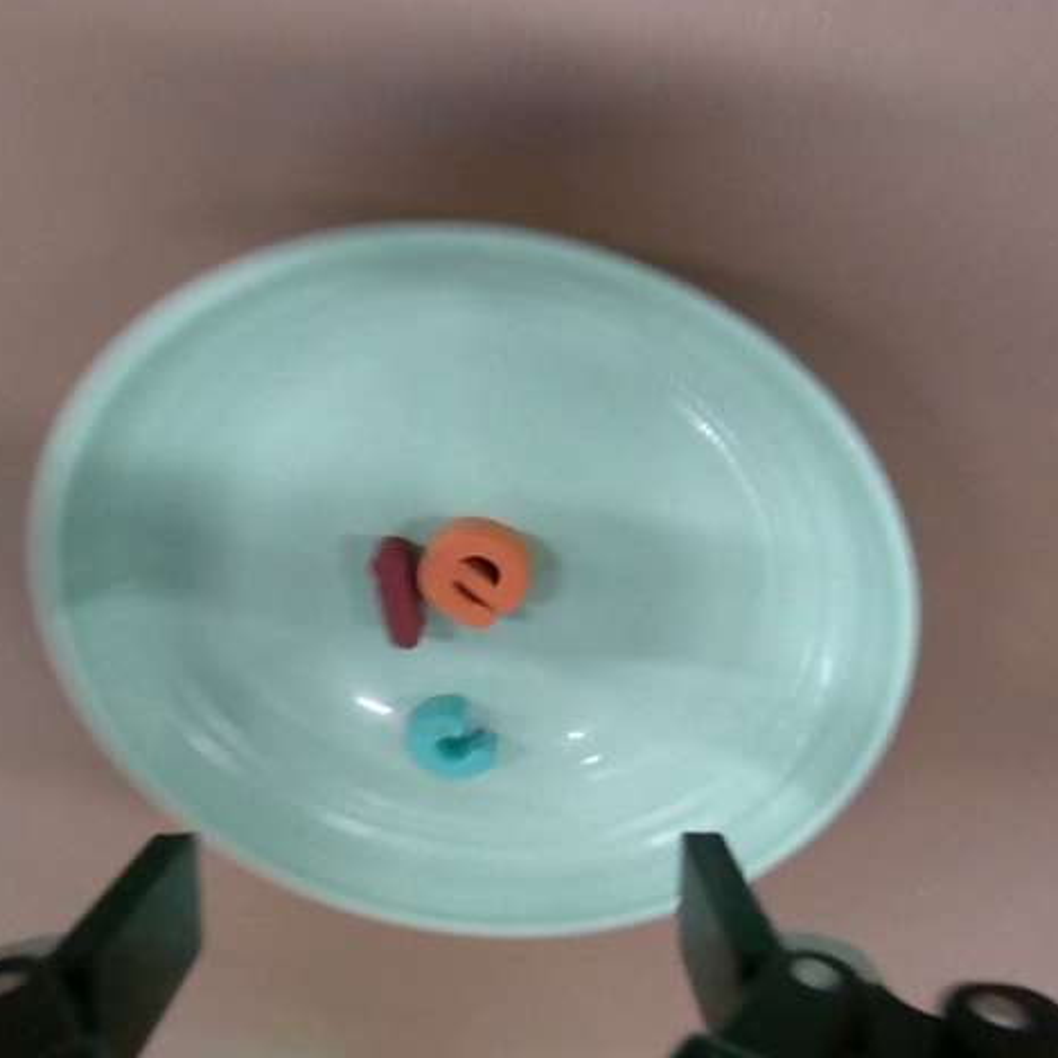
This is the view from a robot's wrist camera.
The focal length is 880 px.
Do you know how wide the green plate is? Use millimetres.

I'd put it at 193 mm.

